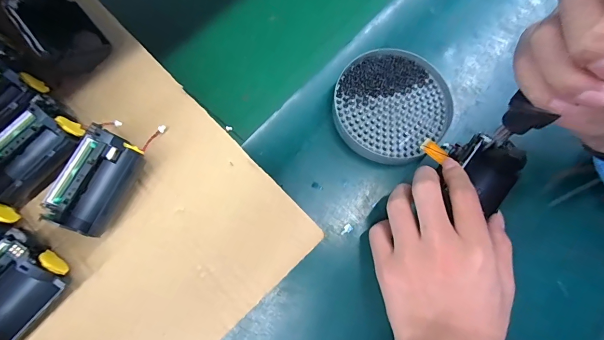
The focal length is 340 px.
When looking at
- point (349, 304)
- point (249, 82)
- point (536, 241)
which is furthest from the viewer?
point (249, 82)

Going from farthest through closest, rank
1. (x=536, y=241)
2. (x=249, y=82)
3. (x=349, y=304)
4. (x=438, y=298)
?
(x=249, y=82) → (x=536, y=241) → (x=349, y=304) → (x=438, y=298)

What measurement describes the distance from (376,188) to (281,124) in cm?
11.0

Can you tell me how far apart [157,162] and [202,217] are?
0.060 meters

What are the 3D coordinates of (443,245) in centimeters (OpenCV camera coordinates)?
(10.2, 5.4, 24.7)

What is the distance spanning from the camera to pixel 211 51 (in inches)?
15.31

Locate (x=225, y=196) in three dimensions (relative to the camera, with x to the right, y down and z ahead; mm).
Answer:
(-60, 21, 267)

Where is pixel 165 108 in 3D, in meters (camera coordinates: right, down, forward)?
(-0.116, -0.052, 0.291)

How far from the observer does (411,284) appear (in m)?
0.250

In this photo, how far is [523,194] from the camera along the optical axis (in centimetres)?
34.5

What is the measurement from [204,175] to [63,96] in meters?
0.143

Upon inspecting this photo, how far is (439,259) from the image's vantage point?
246 millimetres

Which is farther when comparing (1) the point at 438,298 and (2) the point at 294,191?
(2) the point at 294,191

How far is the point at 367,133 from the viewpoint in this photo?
12.98 inches

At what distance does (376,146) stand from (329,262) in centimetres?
11.6

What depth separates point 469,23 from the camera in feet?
1.258

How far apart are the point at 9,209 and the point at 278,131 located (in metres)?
0.215

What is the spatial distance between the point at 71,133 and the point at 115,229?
0.077 meters

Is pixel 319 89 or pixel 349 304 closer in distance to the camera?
pixel 349 304

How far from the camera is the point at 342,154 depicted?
333 millimetres

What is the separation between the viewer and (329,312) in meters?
0.293

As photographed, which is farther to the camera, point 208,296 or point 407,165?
point 407,165

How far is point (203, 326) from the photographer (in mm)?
236
